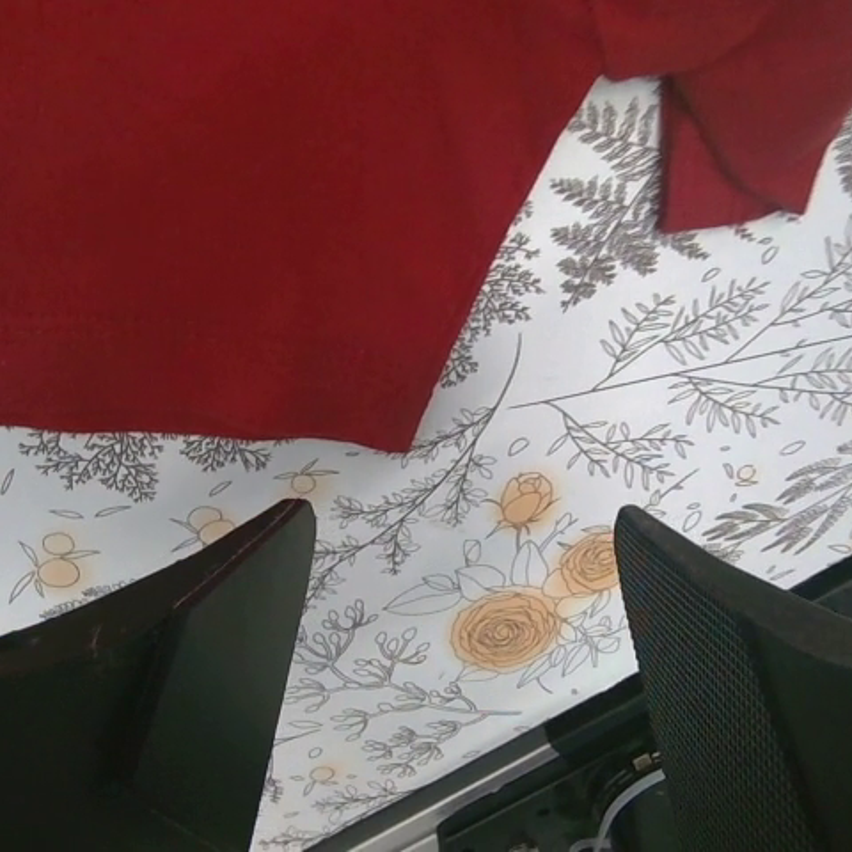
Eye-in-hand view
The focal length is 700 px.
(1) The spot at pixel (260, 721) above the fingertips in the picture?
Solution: No.
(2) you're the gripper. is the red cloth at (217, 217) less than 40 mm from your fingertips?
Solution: No.
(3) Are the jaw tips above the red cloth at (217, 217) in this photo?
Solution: No.
